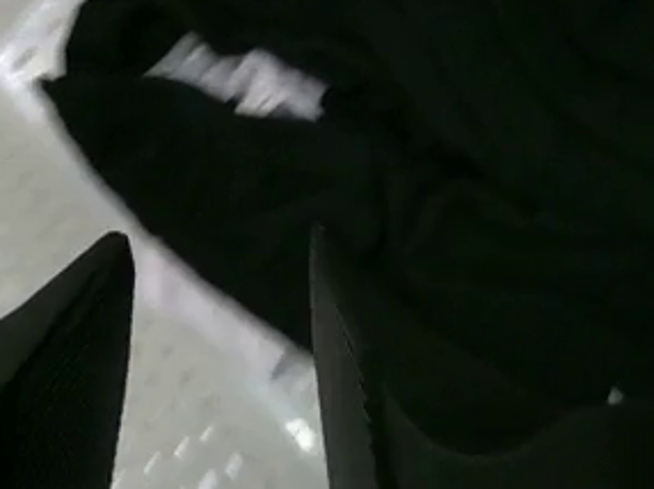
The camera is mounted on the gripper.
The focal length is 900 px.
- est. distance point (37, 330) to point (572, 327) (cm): 17.8
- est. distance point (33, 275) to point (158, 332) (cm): 4.9
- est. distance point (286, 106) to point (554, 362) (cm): 10.2
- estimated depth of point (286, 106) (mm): 264
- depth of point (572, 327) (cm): 24.8
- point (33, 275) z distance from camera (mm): 261
